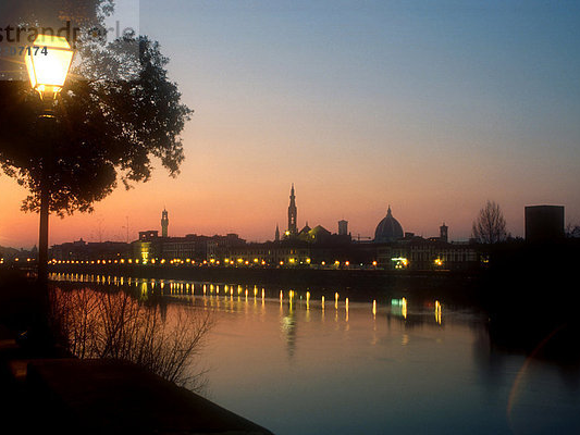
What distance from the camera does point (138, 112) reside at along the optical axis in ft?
50.2

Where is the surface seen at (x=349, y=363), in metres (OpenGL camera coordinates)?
(2.29, -5.59, -25.03)

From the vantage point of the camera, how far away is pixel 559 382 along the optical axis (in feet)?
73.2

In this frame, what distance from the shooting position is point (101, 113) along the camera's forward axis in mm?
15070

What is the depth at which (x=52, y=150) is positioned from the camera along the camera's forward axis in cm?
797

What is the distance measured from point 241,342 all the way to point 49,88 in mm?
23485

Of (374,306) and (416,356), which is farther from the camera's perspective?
(374,306)

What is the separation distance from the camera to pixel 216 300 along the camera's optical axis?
56557mm

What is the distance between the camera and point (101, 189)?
1655 centimetres

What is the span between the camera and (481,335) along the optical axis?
112ft

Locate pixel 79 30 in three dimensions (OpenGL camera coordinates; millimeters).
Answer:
(-4510, 4009, -14175)

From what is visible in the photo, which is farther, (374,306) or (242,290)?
(242,290)

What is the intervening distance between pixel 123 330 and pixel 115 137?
15.3 ft

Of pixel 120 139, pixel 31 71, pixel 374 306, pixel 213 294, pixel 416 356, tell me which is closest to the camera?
pixel 31 71

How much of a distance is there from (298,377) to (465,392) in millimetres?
5491

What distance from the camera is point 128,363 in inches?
204

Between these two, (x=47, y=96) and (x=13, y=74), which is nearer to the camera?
(x=47, y=96)

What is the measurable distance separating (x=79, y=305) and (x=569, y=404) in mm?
14020

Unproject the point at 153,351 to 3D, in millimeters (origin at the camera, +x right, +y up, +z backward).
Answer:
(-2984, -2950, -14453)

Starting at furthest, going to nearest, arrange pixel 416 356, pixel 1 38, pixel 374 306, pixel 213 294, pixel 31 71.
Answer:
pixel 213 294 > pixel 374 306 > pixel 416 356 > pixel 1 38 > pixel 31 71

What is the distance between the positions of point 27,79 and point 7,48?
1035 mm

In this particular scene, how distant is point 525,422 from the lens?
666 inches

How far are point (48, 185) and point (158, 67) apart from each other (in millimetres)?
7944
